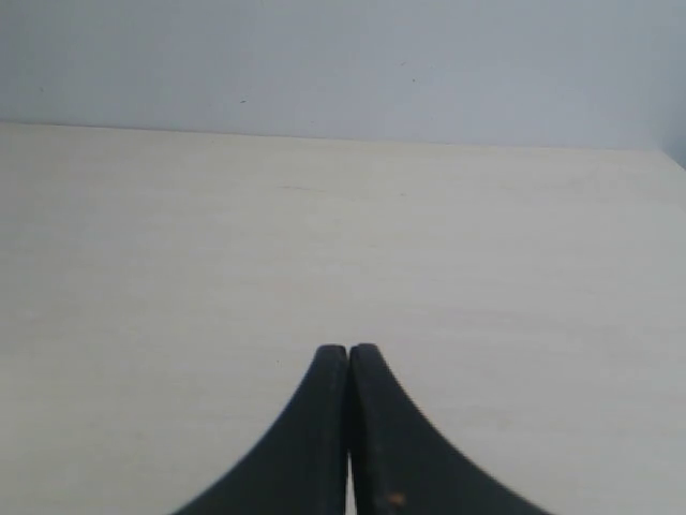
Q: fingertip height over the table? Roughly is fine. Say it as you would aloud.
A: One hundred eighty millimetres.
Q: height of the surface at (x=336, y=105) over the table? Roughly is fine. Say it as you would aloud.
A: Forty-two millimetres.
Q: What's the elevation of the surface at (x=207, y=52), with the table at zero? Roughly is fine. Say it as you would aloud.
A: One hundred millimetres.
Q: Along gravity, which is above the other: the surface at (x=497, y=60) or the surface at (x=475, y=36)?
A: The surface at (x=475, y=36).
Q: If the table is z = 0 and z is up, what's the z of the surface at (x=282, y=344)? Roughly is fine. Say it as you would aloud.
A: Zero millimetres.
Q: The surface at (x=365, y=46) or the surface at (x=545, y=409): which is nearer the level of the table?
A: The surface at (x=545, y=409).
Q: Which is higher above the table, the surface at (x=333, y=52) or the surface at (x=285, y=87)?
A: The surface at (x=333, y=52).
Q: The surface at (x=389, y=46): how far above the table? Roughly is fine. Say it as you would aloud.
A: One hundred eighteen millimetres.
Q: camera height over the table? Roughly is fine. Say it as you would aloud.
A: Two hundred seventy-four millimetres.
